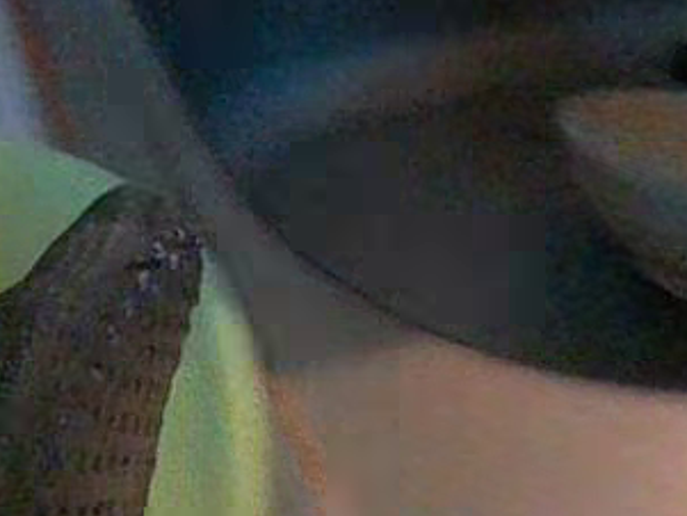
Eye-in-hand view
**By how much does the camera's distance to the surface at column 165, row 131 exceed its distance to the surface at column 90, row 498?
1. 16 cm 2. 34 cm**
1. 16 cm

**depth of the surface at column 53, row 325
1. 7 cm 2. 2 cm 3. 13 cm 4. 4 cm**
1. 7 cm

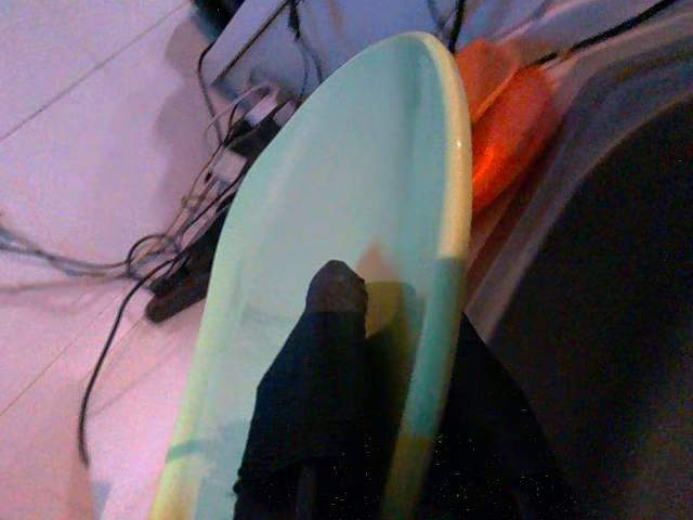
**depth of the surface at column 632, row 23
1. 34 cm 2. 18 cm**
1. 34 cm

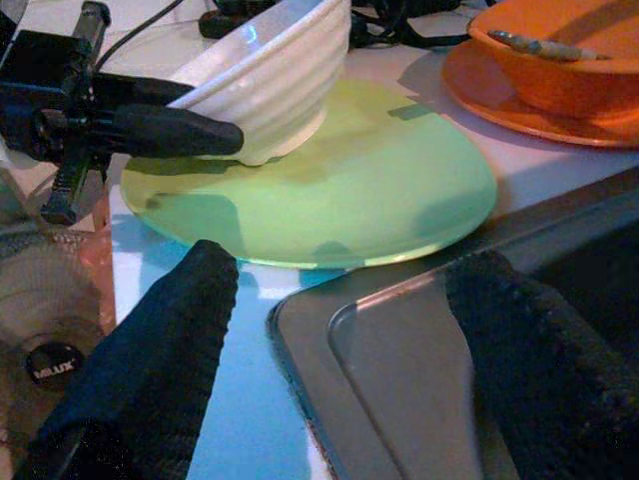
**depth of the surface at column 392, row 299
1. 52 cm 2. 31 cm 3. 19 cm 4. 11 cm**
3. 19 cm

